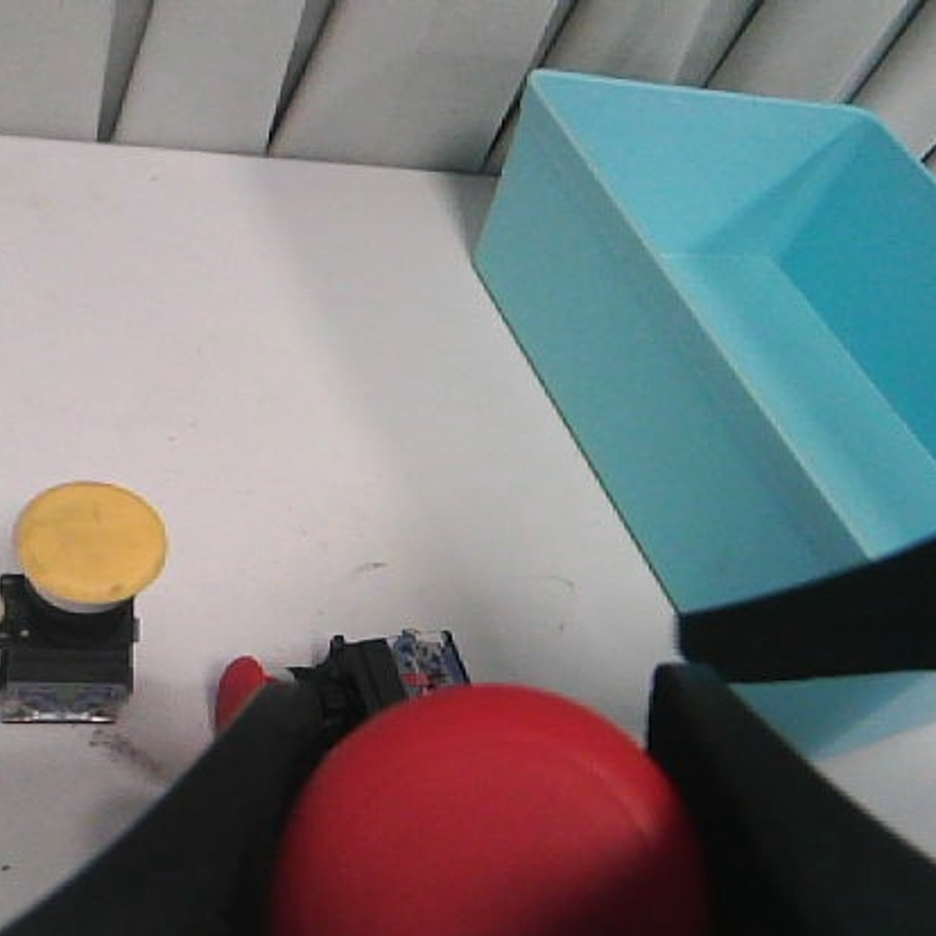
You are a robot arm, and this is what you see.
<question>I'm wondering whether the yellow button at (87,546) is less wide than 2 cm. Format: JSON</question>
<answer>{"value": false}</answer>
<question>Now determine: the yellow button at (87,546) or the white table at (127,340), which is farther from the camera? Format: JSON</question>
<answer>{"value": "white table"}</answer>
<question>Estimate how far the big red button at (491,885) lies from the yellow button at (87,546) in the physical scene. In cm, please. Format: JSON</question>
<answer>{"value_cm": 21.5}</answer>
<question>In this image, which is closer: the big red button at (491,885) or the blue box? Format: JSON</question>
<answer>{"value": "big red button"}</answer>
